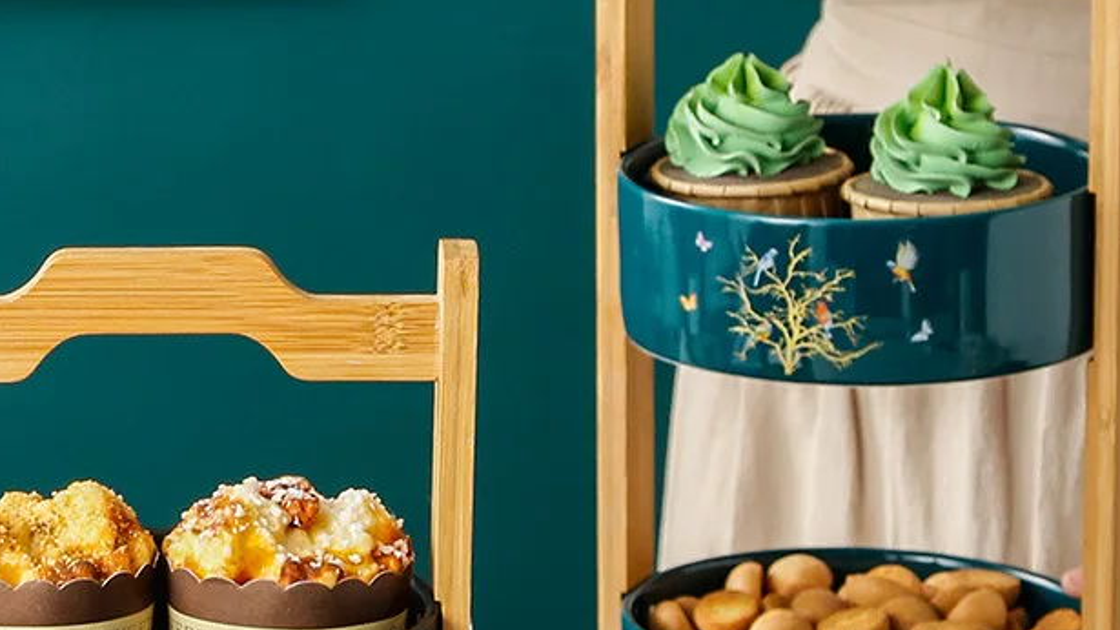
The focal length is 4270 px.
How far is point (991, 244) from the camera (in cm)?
132.0
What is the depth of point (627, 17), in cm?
148.2
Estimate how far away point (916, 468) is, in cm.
181.7
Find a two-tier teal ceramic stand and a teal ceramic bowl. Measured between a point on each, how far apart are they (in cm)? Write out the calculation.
Two-tier teal ceramic stand: at (867, 341), depth ≈ 132.8 cm
Teal ceramic bowl: at (860, 281), depth ≈ 132.3 cm
Offset across the image ≈ 1.9 cm
Depth offset = 132.8 − 132.3 = 0.5 cm
Total distance = √(offset across the image² + depth offset²) = √(1.9² + 0.5²) = 2.0 cm
